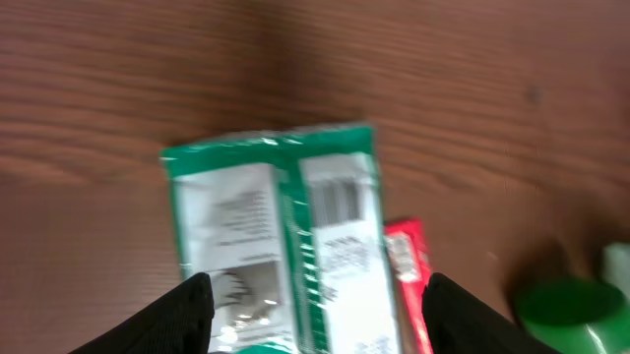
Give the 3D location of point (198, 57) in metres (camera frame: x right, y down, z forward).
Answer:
(-0.082, -0.082, 0.218)

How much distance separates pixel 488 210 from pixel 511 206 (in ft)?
0.075

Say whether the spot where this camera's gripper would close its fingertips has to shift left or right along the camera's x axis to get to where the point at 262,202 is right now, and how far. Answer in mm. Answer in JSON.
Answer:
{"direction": "left", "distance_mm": 34}

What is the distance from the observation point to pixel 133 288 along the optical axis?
197 millimetres

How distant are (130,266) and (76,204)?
0.051 meters

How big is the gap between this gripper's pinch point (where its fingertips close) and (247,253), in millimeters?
111

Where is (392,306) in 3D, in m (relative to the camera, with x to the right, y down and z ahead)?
(0.051, 0.089, 0.219)

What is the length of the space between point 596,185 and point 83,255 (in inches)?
16.01

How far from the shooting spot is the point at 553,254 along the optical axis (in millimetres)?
269

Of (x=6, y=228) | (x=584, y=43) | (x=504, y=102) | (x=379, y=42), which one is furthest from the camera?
(x=584, y=43)

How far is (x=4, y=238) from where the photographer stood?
7.25 inches

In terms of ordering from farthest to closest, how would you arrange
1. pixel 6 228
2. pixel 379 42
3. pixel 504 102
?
pixel 504 102 → pixel 379 42 → pixel 6 228

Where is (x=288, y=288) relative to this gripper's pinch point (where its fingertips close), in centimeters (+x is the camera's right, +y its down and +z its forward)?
(-1.7, 3.5, 10.3)

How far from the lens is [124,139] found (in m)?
0.203

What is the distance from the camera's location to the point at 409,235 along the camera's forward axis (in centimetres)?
23.4

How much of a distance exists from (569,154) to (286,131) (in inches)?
9.95

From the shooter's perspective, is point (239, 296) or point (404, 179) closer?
point (239, 296)

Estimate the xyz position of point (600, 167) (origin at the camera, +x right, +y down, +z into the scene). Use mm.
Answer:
(259, -9, 289)

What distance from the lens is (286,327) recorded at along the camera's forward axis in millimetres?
196

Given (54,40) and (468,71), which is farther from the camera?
(468,71)

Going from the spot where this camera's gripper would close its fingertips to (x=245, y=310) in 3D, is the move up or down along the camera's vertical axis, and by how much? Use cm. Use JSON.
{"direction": "down", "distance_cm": 4.7}

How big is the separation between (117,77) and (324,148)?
0.467 feet

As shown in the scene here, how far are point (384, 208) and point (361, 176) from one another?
0.035 m

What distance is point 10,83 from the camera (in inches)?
7.56

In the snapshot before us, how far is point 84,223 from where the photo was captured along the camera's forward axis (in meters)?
0.194

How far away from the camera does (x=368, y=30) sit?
24.8cm

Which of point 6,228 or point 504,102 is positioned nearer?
point 6,228
